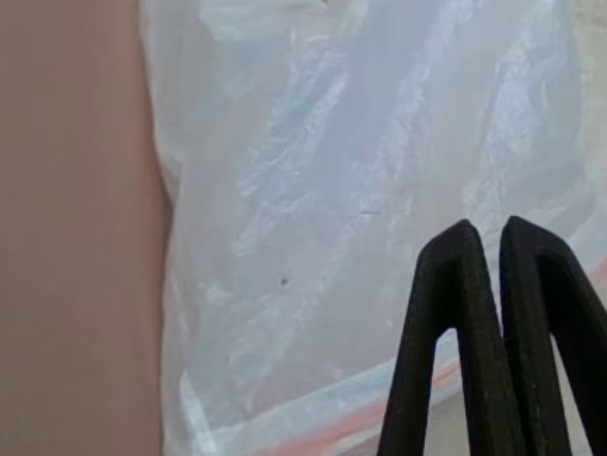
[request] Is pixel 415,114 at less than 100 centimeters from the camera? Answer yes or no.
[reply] Yes
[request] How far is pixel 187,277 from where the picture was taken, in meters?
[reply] It's 0.583 meters away.
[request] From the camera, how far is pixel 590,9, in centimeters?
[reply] About 75.1 centimeters from the camera.
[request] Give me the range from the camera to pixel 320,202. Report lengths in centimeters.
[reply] About 58.6 centimeters from the camera.
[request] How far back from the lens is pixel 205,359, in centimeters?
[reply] Close to 57.1 centimeters.
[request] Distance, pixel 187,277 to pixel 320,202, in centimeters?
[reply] Close to 9.5 centimeters.
